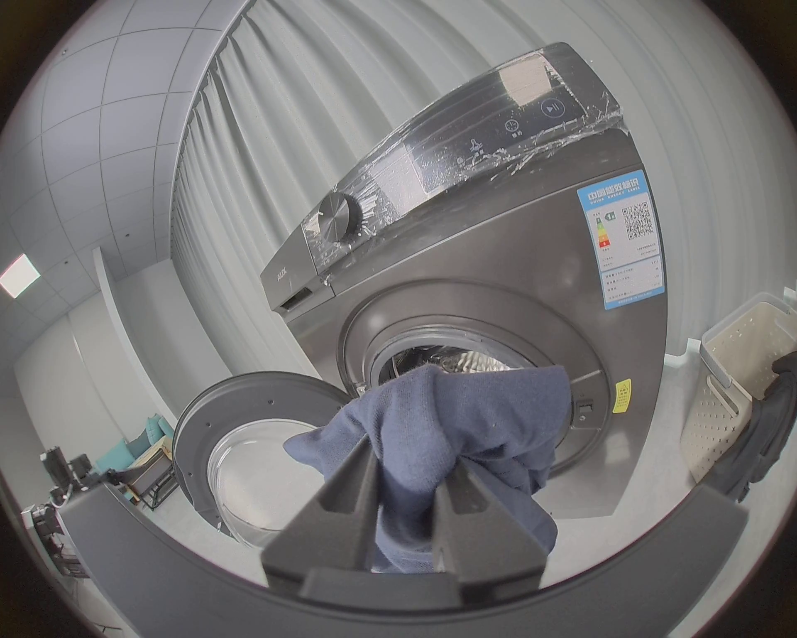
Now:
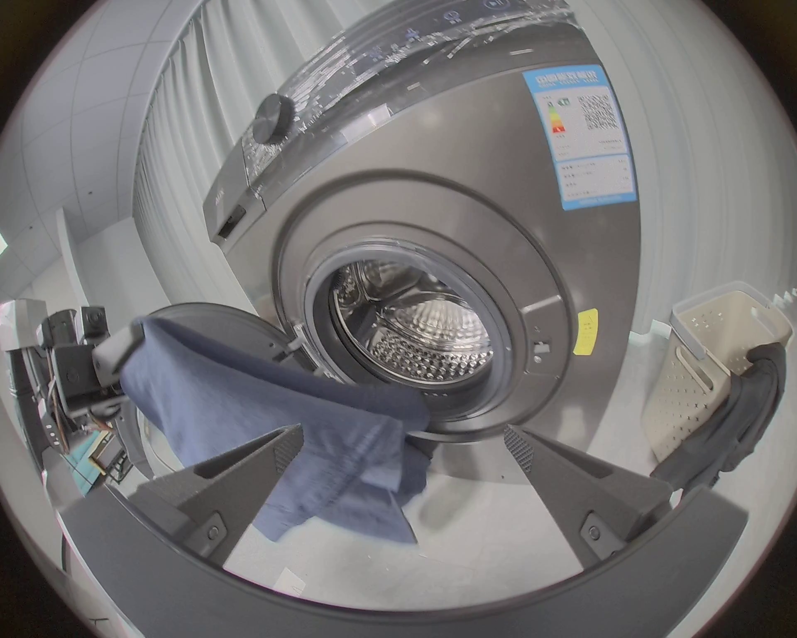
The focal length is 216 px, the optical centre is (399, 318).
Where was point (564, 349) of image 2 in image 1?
[604, 409]
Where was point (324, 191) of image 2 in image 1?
[393, 287]
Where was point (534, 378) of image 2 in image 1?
[580, 431]
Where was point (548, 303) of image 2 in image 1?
[591, 376]
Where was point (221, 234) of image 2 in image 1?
[284, 306]
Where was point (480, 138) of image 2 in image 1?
[537, 253]
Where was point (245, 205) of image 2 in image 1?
[312, 288]
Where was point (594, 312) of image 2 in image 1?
[628, 381]
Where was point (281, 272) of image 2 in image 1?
[347, 345]
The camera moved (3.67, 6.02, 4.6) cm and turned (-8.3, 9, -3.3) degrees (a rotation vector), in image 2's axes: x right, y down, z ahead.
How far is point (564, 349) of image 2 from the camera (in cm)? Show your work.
Match in image 1: (604, 409)
Lens distortion: too large to triangulate
Depth: about 19.5 cm
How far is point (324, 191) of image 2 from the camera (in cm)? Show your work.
Match in image 1: (393, 287)
Lens distortion: too large to triangulate
Depth: about 20.4 cm
